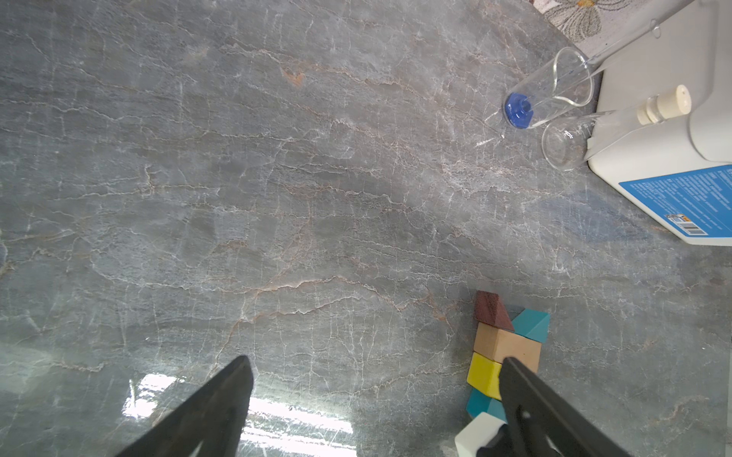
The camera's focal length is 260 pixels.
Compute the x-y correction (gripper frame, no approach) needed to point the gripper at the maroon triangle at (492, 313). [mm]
It's 119 mm right and 98 mm down.
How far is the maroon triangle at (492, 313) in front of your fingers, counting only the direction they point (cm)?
Roughly 12.8 cm ahead of the tips.
